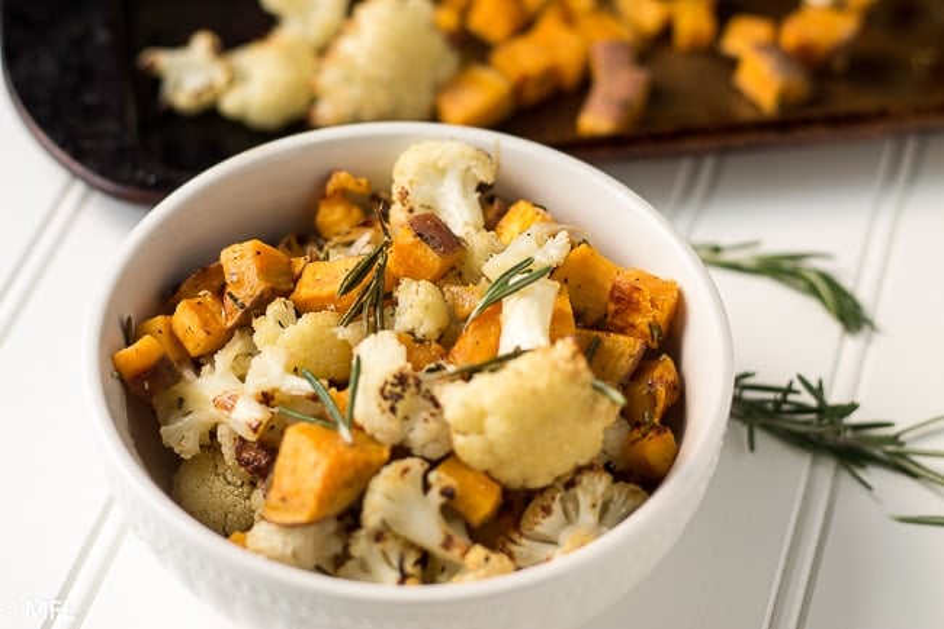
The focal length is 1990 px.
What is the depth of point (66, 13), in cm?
68.9
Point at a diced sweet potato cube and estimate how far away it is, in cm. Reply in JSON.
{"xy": [320, 472], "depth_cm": 43.4}
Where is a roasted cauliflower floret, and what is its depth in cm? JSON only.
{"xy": [529, 417], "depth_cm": 44.0}
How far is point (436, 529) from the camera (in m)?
0.44
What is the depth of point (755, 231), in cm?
63.2
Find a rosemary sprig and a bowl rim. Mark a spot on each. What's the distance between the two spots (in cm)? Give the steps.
Rosemary sprig: pixel (792, 278), depth ≈ 60.7 cm
Bowl rim: pixel (363, 589), depth ≈ 42.7 cm
Difference in the image plane ≈ 14.0 cm
Depth difference = 60.7 − 42.7 = 18.0 cm
Distance = √(difference in the image plane² + depth difference²) = √(14.0² + 18.0²) = 22.8 cm
